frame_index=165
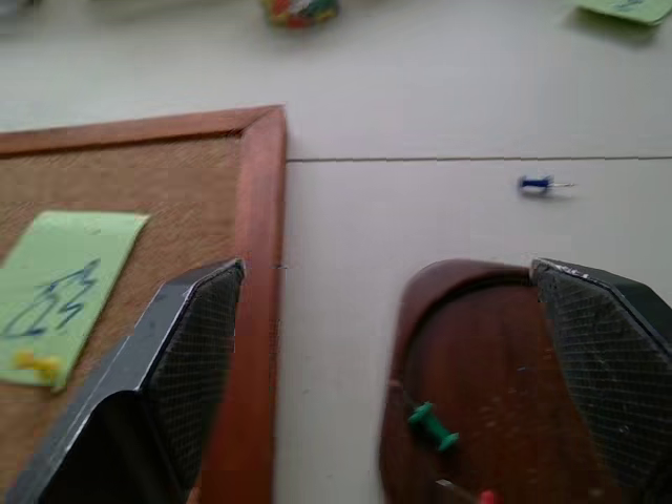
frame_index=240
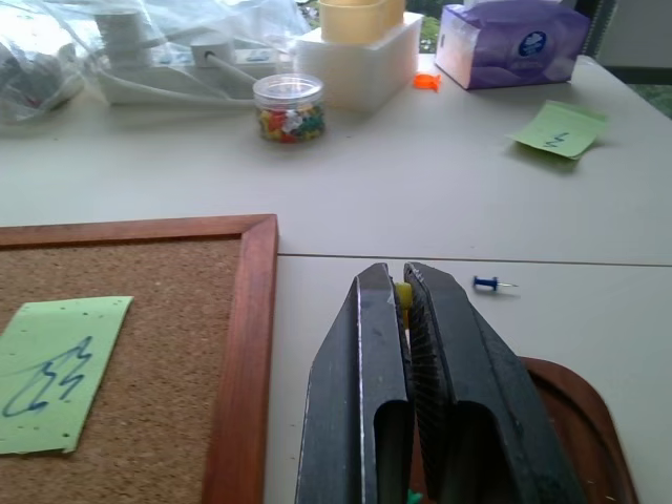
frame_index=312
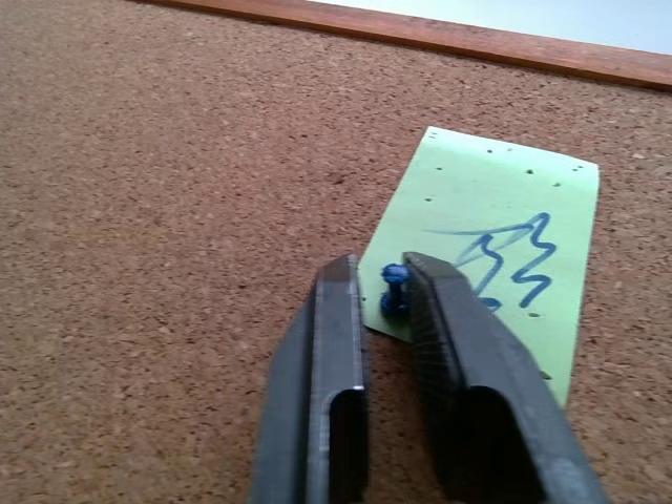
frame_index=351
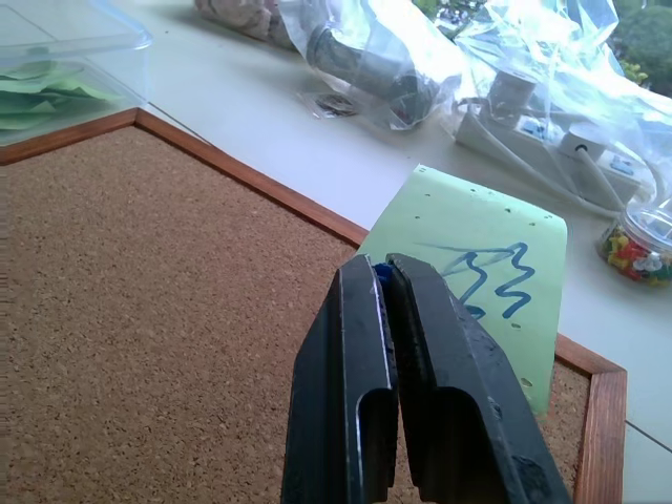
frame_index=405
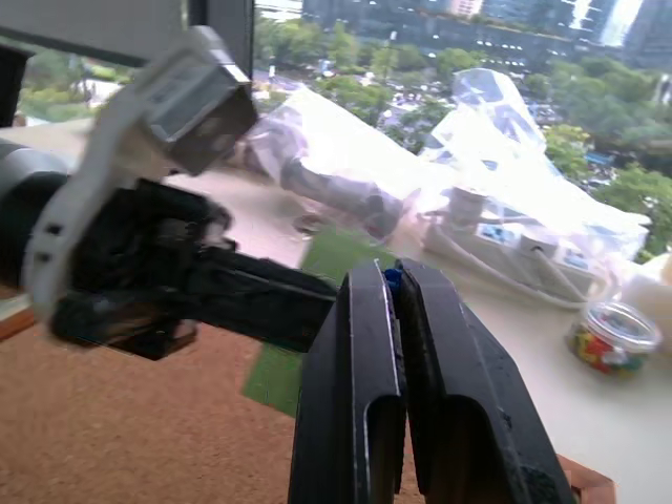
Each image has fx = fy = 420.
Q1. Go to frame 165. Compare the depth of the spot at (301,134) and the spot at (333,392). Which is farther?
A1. spot at (301,134)

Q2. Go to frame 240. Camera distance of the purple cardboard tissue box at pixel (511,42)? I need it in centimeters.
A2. 41.8

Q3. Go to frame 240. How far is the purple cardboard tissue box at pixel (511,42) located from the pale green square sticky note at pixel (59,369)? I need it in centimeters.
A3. 47.0

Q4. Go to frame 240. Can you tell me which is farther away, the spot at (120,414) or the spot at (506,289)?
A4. spot at (506,289)

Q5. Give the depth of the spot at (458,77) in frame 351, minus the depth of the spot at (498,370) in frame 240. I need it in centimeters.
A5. 34.2

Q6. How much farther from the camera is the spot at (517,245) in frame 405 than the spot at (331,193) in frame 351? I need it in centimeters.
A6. 12.0

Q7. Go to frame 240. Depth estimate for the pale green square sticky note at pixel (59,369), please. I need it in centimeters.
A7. 17.4

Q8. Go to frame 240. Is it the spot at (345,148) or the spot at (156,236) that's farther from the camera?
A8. spot at (345,148)

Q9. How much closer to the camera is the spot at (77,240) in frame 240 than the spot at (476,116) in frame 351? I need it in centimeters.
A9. 15.4

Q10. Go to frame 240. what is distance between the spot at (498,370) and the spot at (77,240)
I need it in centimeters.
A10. 24.4

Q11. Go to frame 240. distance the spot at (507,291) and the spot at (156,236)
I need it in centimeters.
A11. 19.6

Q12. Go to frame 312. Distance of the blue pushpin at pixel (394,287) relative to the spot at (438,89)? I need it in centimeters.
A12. 8.7

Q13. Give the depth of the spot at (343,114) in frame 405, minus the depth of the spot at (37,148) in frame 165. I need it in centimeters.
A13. 36.4

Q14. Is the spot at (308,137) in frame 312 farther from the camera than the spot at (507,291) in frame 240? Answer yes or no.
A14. No

